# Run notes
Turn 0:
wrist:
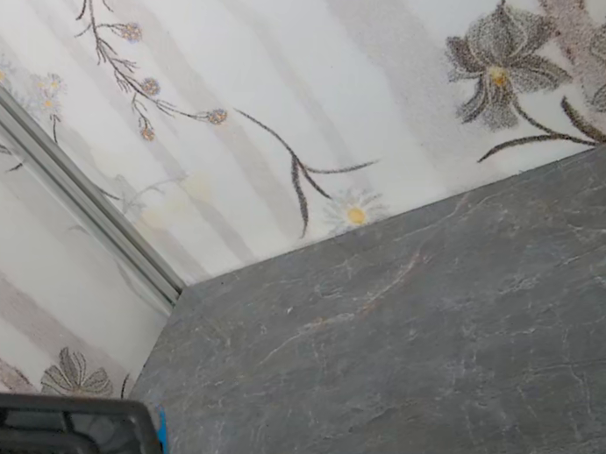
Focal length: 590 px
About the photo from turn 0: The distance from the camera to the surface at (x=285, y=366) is 57 centimeters.
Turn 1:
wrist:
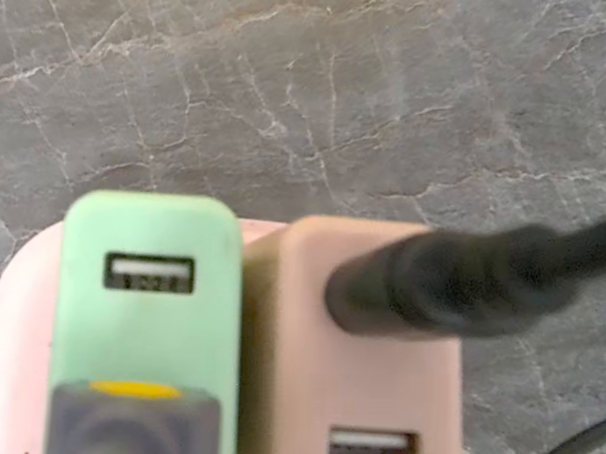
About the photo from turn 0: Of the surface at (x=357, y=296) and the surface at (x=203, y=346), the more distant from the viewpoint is the surface at (x=203, y=346).
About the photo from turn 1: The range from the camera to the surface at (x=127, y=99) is 14 centimeters.
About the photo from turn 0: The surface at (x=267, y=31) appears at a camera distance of 60 centimeters.
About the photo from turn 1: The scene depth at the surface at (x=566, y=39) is 17 centimeters.
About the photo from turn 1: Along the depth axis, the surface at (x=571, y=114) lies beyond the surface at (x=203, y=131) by 3 centimeters.
